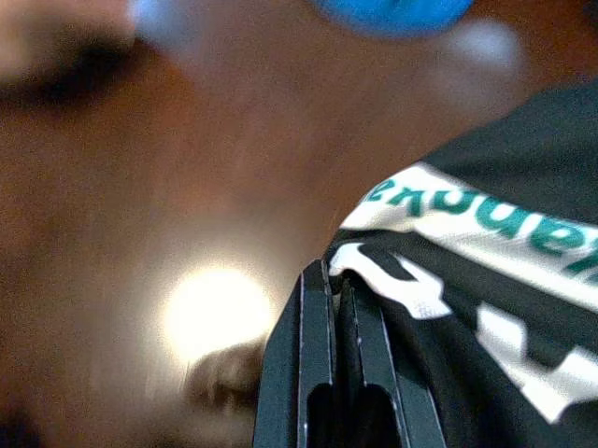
**Question:** Let me know the depth of the spot at pixel (503,145). Use centimetres.
**Answer:** 11.8 cm

**Question:** Let me know the depth of the spot at pixel (46,371). Use centimetres.
**Answer:** 12.5 cm

**Question:** Let me know the depth of the spot at pixel (38,305). Use centimetres.
**Answer:** 13.2 cm

